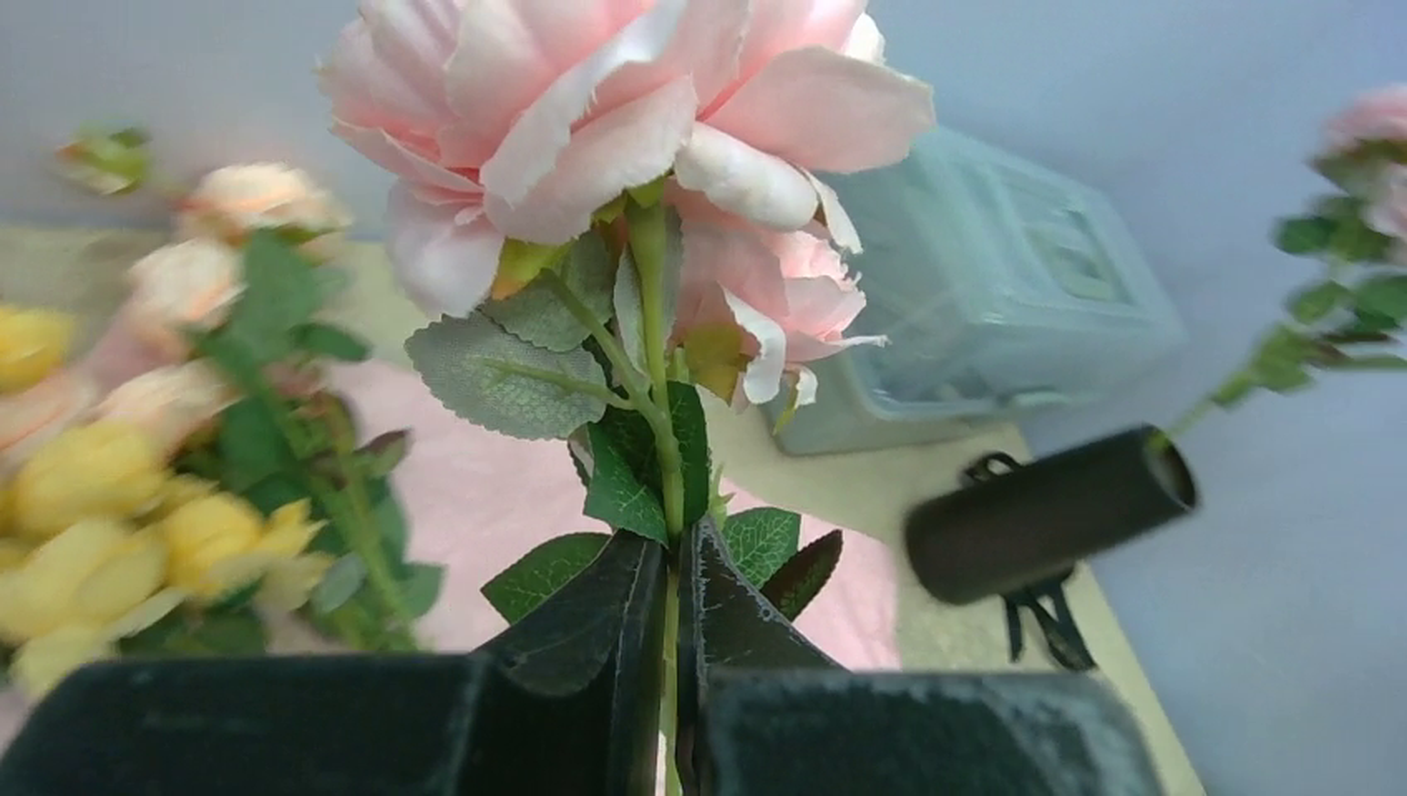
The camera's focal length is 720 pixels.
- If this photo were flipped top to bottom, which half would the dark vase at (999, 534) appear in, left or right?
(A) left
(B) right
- (B) right
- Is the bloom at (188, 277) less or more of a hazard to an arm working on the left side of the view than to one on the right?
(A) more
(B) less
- (A) more
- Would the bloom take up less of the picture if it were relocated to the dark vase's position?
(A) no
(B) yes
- (B) yes
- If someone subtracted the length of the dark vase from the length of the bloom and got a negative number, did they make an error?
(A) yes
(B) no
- (B) no
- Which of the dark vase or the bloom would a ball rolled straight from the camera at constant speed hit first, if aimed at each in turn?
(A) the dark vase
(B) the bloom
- (B) the bloom
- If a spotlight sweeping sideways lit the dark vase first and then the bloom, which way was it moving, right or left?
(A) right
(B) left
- (B) left
